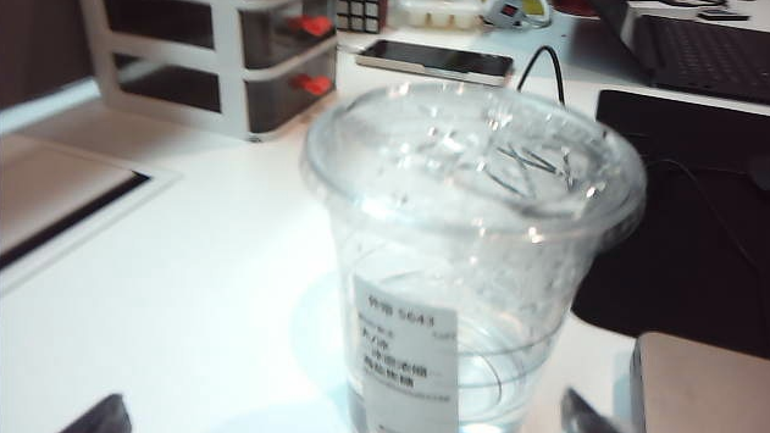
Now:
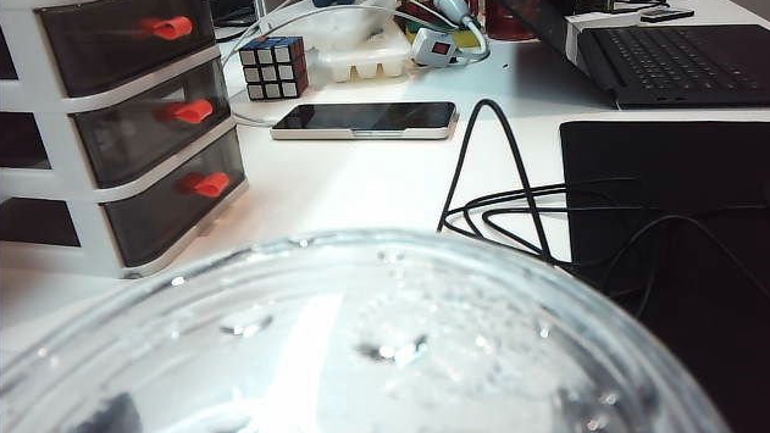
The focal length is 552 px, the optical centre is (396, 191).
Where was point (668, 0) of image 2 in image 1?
[728, 2]
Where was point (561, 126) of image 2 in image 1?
[601, 92]
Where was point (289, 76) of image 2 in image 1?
[374, 13]
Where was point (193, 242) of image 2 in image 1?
[297, 126]
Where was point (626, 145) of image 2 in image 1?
[650, 115]
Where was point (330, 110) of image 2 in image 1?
[405, 47]
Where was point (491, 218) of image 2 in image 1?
hidden
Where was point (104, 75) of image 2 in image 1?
out of view
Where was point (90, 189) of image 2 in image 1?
[240, 68]
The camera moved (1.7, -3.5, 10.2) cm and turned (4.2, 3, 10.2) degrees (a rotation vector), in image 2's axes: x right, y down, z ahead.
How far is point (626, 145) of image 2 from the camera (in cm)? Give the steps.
Same point in image 1: (650, 115)
Lens distortion: small
Without the rotation = (650, 115) rotated by (-4.2, -3, -10.2) degrees = (600, 117)
Shift in y = 117 − 145 = -28 px
Pixels from centre = 117 − 191 = -74 px
Depth = (focal length × move down − pixels from centre × move ahead) ÷ shift = (552 × (-3.5) − (-74) × 10.2) ÷ (-28) = (-1932 − (-754.8)) ÷ (-28) = -1177.2 ÷ (-28) = 42.0 cm
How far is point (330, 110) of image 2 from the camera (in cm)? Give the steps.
Same point in image 1: (405, 47)
Lens distortion: small
Without the rotation = (405, 47) rotated by (-4.2, -3, -10.2) degrees = (355, 92)
Shift in x = 355 − 330 = 25 px
Pixels from centre = 355 − 396 = -41 px
Depth = (focal length × move right − pixels from centre × move ahead) ÷ shift = (552 × 1.7 − (-41) × 10.2) ÷ 25 = (938.4 − (-418.2)) ÷ 25 = 1356.6 ÷ 25 = 54.3 cm
